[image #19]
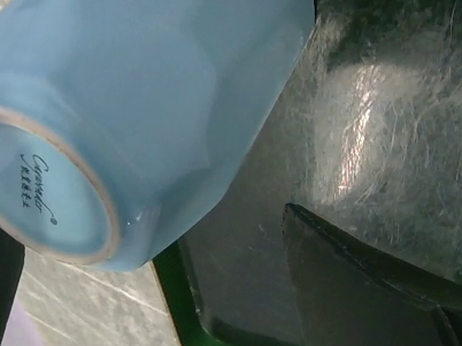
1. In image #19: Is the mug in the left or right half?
Left.
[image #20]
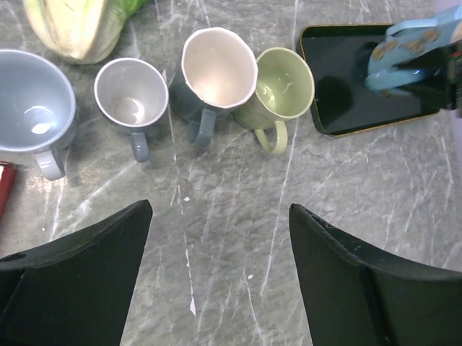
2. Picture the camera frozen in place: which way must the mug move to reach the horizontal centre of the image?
Right.
